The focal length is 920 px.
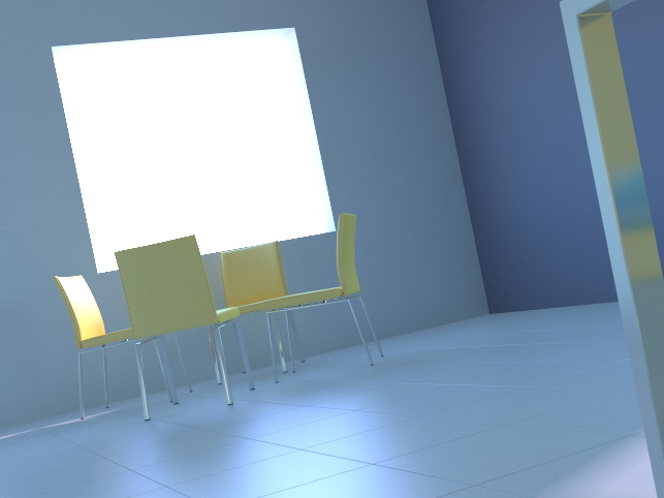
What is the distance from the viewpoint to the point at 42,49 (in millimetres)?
5017

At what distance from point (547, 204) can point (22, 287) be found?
117 inches

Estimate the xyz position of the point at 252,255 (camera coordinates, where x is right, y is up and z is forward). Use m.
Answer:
(-0.45, -0.04, 5.14)

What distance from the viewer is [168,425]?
3.36m

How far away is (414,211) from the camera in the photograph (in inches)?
231

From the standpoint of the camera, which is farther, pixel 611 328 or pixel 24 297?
pixel 24 297

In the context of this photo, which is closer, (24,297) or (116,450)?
(116,450)

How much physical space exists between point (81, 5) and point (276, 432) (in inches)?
132

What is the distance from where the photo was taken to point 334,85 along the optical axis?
18.8ft

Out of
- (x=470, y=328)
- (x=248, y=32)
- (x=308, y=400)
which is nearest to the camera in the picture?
(x=308, y=400)

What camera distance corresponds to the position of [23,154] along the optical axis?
490 cm

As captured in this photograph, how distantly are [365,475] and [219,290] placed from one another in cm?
353

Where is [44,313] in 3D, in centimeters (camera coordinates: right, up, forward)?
(-154, -34, 484)

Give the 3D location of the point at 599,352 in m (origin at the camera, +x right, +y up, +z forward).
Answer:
(0.87, -0.34, 3.00)

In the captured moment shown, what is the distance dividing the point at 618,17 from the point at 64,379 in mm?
3394

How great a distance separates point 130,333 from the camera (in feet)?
14.0

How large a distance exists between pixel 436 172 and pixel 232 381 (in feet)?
6.86

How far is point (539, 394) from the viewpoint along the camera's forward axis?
241 cm

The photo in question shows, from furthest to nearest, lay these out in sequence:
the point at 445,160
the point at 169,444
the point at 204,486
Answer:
the point at 445,160 → the point at 169,444 → the point at 204,486

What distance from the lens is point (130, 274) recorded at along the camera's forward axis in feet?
12.1

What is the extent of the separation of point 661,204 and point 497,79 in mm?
1418

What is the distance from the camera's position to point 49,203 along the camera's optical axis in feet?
16.2

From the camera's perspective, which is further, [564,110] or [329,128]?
[329,128]
